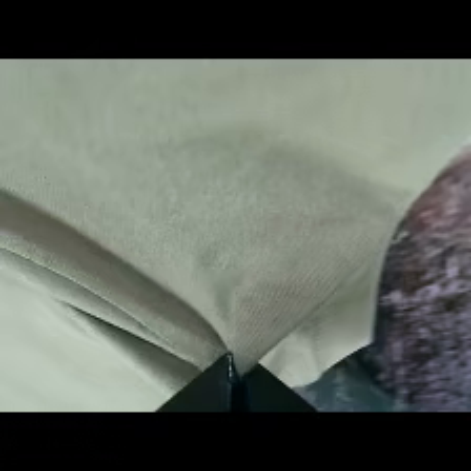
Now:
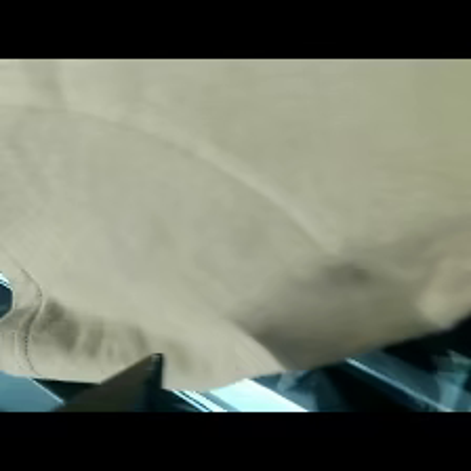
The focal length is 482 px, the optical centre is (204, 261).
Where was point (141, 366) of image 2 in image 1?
on the gripper
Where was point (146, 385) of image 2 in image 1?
on the gripper
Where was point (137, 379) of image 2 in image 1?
on the gripper
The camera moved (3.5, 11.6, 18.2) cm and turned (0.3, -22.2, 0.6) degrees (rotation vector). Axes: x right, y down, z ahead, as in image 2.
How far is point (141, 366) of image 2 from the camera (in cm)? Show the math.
In image 1: it moves with the camera, so can't triangulate
Depth by eye ~ 17.5 cm
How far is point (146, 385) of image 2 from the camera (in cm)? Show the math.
In image 1: it moves with the camera, so can't triangulate
Depth by eye ~ 16.9 cm
